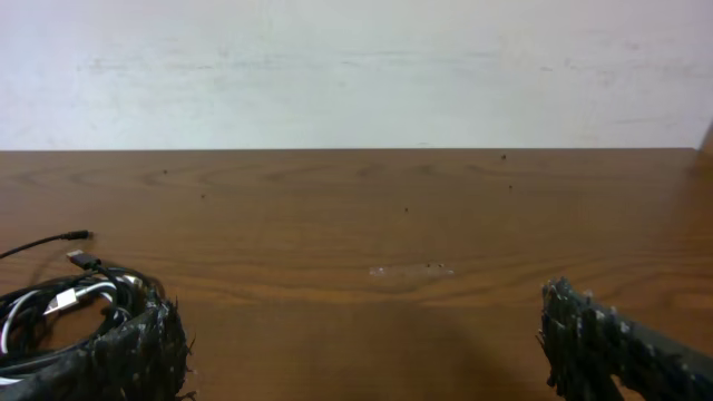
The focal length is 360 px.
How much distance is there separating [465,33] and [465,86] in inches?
2.95

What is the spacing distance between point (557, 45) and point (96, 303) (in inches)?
25.68

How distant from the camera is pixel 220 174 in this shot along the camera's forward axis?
1.795 ft

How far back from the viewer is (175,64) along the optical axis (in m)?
0.556

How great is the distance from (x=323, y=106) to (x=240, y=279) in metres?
0.327

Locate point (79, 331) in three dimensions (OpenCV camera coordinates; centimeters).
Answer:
(-23.2, 11.2, 30.3)

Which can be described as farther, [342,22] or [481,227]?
[342,22]

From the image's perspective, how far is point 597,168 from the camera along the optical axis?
533mm

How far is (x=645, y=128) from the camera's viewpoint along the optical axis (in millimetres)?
577

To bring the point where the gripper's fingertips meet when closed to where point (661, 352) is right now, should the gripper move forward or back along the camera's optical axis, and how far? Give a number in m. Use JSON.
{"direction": "back", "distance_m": 0.038}

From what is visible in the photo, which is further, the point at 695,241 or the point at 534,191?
the point at 534,191

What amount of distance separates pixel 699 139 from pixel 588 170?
230 millimetres

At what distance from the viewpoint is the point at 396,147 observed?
61.0cm

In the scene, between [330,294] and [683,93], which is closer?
[330,294]

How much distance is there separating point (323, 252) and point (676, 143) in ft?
2.018

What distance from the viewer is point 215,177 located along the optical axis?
537 millimetres

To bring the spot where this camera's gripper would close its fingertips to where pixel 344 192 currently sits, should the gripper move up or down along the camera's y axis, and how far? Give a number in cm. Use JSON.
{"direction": "up", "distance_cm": 4.4}

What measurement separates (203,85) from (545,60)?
52.6 centimetres

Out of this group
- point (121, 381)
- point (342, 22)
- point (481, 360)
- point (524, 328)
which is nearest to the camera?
point (121, 381)

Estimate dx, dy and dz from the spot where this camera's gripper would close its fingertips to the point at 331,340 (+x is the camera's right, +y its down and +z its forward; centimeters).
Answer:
(-1.7, 7.9, 19.6)

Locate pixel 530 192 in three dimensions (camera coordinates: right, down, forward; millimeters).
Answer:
(237, -9, 480)

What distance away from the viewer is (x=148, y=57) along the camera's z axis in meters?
0.553

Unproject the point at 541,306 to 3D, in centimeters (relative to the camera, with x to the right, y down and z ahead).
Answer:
(16.4, 9.4, 31.2)

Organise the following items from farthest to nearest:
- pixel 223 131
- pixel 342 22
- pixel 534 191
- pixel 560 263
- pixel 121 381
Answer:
pixel 223 131 > pixel 342 22 > pixel 534 191 > pixel 560 263 > pixel 121 381

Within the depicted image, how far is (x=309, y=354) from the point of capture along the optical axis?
28.0cm

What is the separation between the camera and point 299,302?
0.325 meters

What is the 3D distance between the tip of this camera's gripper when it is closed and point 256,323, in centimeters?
23.8
